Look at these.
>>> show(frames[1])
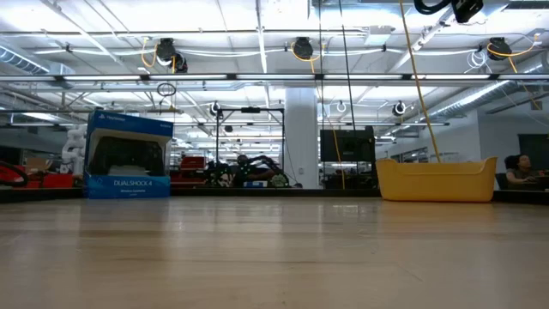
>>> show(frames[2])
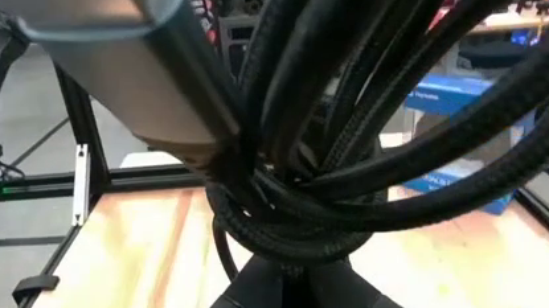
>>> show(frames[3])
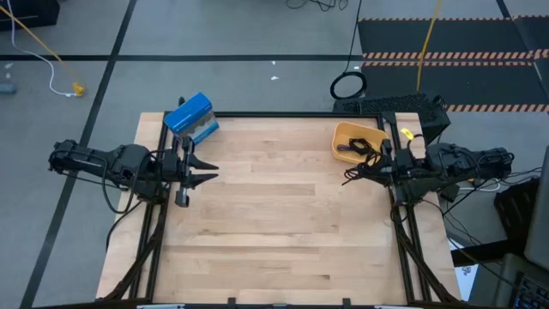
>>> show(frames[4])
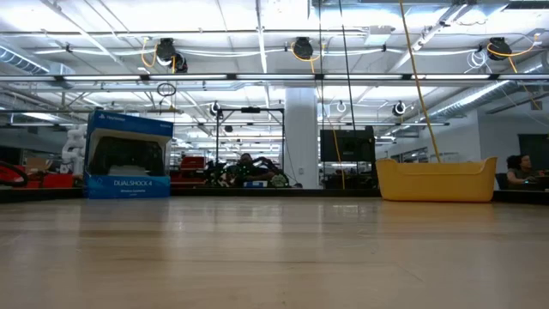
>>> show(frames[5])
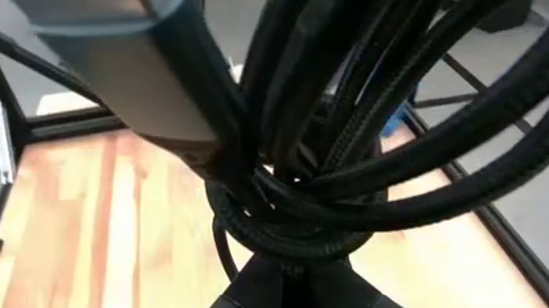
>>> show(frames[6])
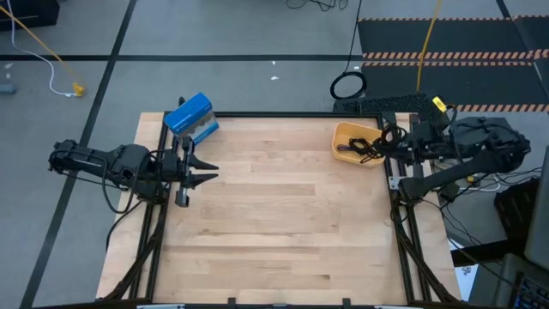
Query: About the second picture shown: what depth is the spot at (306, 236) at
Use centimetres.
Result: around 8.0 centimetres
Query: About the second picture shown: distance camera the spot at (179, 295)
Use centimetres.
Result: around 54.0 centimetres
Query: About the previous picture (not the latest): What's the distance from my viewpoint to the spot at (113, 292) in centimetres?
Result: around 54.1 centimetres
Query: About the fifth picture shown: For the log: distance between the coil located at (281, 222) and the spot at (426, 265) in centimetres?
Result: around 54.0 centimetres
